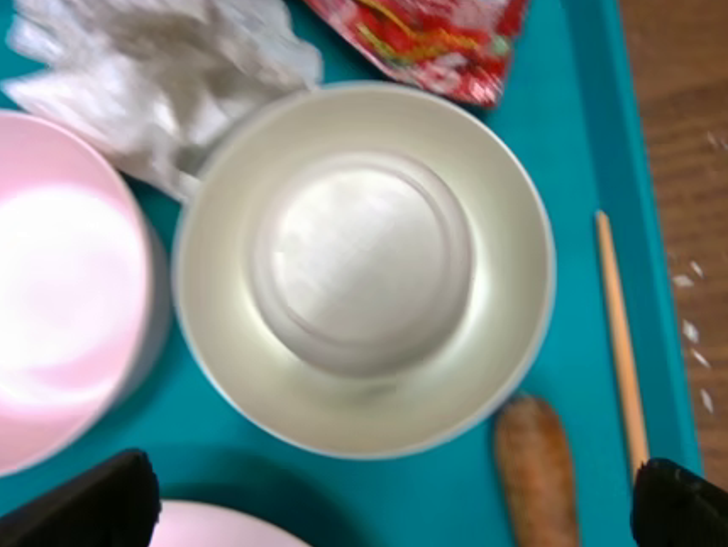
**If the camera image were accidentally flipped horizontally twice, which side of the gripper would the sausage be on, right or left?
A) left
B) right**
B)

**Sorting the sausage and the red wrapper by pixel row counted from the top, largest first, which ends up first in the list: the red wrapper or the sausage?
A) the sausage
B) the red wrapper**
A)

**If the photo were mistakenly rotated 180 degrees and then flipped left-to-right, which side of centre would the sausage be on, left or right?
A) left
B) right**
B)

